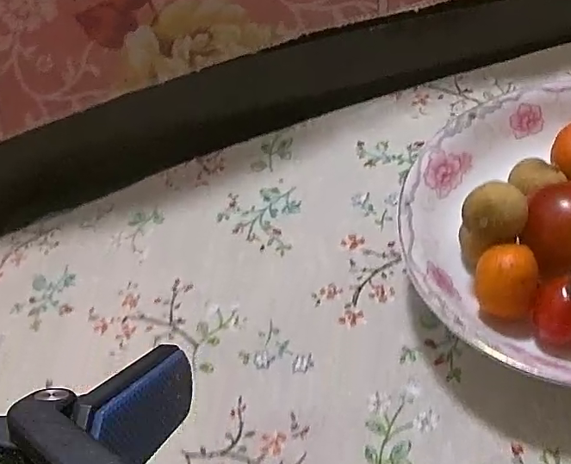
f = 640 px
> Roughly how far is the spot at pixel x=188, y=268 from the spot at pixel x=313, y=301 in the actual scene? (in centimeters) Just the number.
7.4
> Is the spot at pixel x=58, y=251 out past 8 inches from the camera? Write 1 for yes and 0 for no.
1
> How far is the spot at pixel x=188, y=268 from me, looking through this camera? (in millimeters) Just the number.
337
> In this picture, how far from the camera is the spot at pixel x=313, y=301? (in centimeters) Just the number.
30.2
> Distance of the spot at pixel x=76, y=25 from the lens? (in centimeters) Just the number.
35.0
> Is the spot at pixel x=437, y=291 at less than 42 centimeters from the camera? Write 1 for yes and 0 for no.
1
